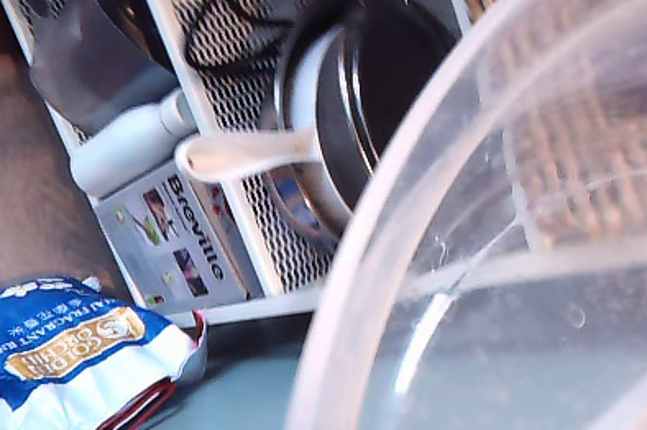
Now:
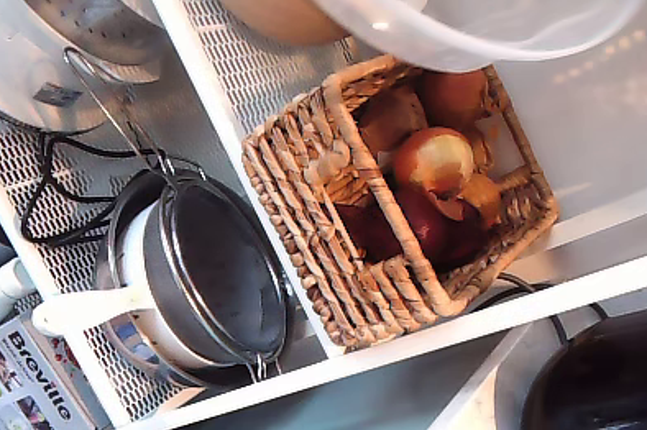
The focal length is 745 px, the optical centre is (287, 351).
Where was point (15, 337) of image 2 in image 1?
[174, 181]
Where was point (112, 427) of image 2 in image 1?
[263, 295]
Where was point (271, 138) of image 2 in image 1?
out of view
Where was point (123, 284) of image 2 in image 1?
[288, 128]
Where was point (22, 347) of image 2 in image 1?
[180, 193]
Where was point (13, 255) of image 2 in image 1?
[176, 84]
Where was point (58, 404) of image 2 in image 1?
[212, 261]
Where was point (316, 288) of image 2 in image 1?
[531, 152]
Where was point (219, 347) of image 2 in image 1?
hidden
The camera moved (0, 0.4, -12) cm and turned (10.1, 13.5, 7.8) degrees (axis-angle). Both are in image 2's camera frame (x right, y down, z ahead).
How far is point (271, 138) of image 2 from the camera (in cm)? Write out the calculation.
Same point in image 1: out of view, so can't triangulate
Estimated depth ≈ 55.5 cm
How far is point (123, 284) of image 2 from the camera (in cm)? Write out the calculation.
Same point in image 1: (288, 128)
Lens distortion: small
Corrected for the turn = (288, 128) rotated by (-10.1, -13.5, -7.8) degrees = (91, 275)
Shift in x = 91 − 123 = -32 px
Pixels from centre = 91 − 287 = -196 px
Depth = (focal length × move right − pixels from centre × move ahead) ÷ shift = (745 × 0 − (-196) × (-12)) ÷ (-32) = (0 − 2352) ÷ (-32) = -2352 ÷ (-32) = 73.5 cm
